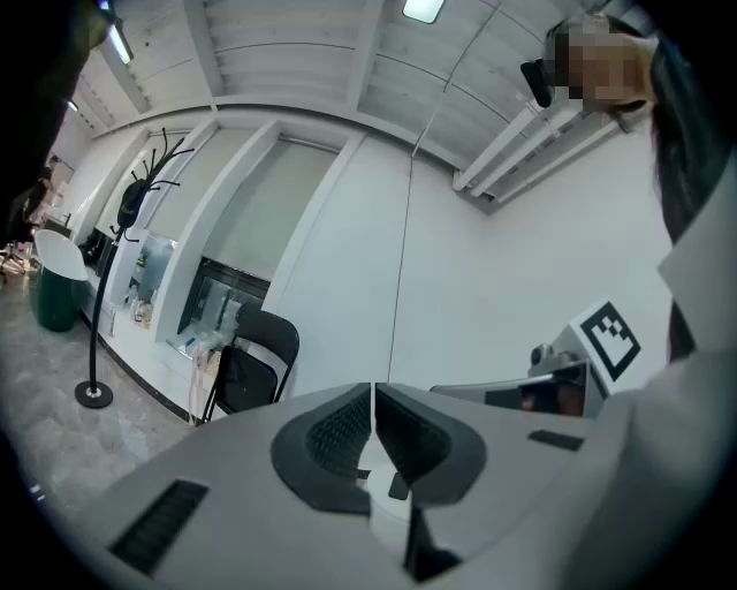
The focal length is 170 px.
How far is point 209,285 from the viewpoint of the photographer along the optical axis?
1.188 meters

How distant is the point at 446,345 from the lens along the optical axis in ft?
3.846

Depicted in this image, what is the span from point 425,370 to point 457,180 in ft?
5.475

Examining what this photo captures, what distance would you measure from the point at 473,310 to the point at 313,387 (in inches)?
50.54

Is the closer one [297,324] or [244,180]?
[297,324]

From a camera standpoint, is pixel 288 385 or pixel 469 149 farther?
pixel 469 149

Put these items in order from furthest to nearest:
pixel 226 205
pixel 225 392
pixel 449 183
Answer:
1. pixel 449 183
2. pixel 226 205
3. pixel 225 392

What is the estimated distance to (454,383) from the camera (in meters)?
1.149

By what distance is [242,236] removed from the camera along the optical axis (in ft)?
3.740

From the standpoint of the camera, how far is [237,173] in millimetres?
1076

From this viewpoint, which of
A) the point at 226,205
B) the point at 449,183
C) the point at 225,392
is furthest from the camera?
the point at 449,183

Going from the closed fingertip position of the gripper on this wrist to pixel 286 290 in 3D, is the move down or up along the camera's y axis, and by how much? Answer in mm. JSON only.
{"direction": "up", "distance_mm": 83}

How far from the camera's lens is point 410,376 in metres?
1.086

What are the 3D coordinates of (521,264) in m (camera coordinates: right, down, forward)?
(1.237, -0.259, 1.167)

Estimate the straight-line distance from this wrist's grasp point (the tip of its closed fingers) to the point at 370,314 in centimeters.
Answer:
98.3

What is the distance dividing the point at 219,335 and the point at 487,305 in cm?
224.5

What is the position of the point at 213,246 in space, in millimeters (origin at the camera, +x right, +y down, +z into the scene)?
(-1258, -397, 1079)

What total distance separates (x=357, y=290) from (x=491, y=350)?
3.925 ft

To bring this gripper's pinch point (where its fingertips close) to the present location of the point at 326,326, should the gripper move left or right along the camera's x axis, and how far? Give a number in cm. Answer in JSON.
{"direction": "left", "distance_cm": 27.9}

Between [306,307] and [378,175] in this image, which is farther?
[378,175]

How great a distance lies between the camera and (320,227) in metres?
1.100

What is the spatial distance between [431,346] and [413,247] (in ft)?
2.356

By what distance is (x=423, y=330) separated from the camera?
3.771 ft

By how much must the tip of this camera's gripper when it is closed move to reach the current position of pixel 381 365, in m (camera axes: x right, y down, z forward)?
(0.058, 0.393, 0.950)

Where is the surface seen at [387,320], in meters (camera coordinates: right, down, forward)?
(0.104, 0.163, 1.107)

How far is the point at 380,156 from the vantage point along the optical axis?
4.274ft

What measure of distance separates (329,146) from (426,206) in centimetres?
113.1
